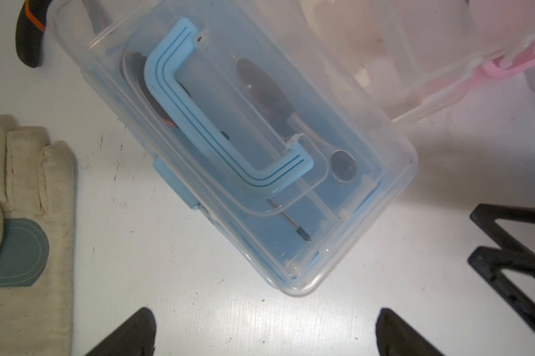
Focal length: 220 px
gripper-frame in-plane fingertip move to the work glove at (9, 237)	280 mm left and 62 mm down.
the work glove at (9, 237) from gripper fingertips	317 mm.
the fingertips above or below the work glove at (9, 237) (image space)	Below.
